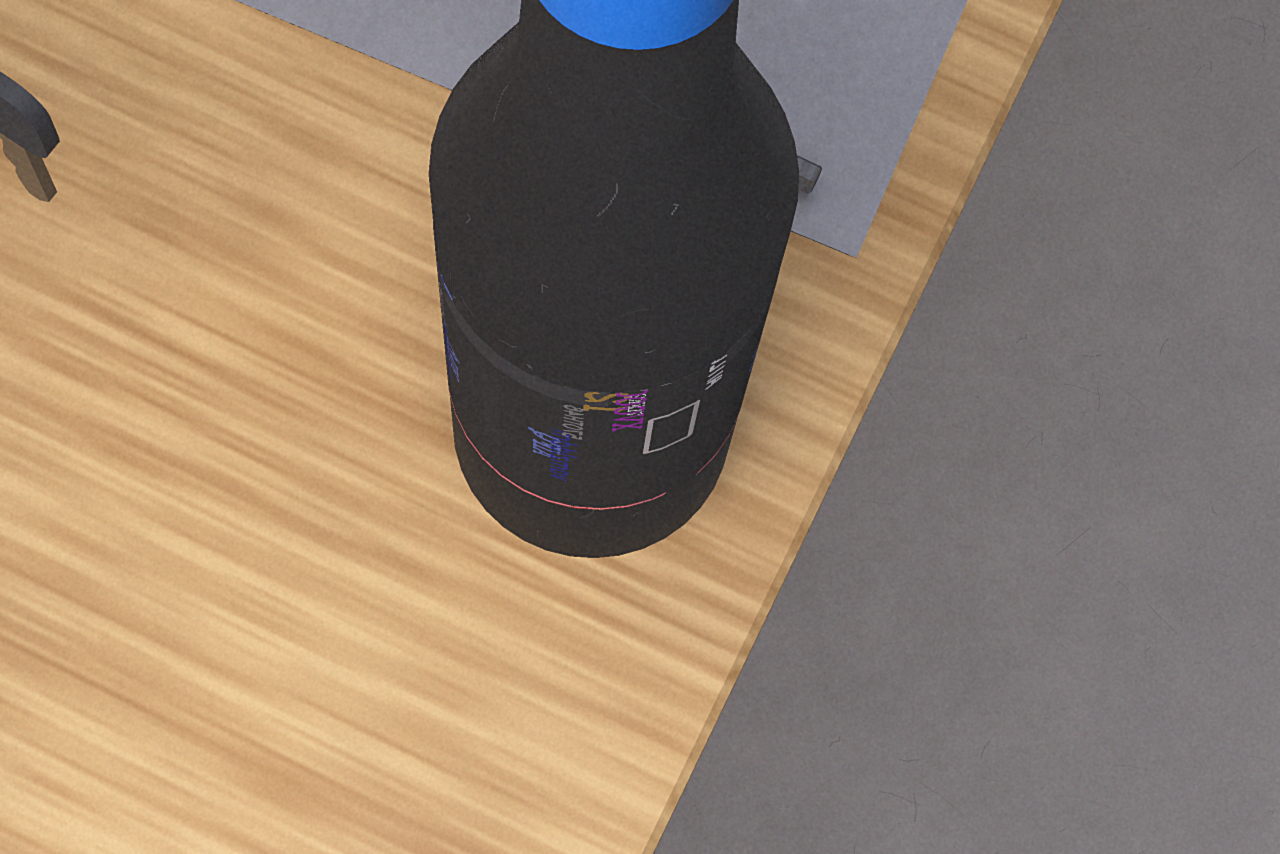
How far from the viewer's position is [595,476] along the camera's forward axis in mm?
453

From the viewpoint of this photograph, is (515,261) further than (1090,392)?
No

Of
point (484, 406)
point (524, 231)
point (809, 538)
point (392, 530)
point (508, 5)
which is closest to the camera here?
point (524, 231)

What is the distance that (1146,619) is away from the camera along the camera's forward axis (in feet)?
4.28

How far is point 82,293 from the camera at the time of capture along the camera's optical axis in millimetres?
526

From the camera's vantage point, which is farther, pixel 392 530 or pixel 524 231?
pixel 392 530

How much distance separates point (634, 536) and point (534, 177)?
0.16m

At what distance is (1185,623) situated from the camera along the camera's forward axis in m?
1.31

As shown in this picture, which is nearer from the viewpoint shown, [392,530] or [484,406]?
[484,406]

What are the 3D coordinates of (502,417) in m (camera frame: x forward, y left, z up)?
(0.438, 0.025, 0.002)

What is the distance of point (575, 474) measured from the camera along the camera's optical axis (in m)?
0.45

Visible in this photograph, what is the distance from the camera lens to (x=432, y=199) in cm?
38.8

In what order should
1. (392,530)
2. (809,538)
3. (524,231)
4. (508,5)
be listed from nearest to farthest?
(524,231) → (392,530) → (508,5) → (809,538)

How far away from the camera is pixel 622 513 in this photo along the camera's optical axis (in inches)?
18.94

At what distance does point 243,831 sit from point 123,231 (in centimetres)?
13.5

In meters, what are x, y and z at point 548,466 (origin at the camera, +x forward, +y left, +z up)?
(0.452, 0.017, -0.007)

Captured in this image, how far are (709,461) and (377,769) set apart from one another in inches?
3.75

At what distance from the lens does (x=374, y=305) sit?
1.735 ft

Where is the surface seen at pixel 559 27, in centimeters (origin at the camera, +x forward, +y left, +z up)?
(31.8, 1.1, 5.3)

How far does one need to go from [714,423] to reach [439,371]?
0.10 m

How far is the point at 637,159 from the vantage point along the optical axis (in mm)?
347

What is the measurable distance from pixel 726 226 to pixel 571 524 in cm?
13.2
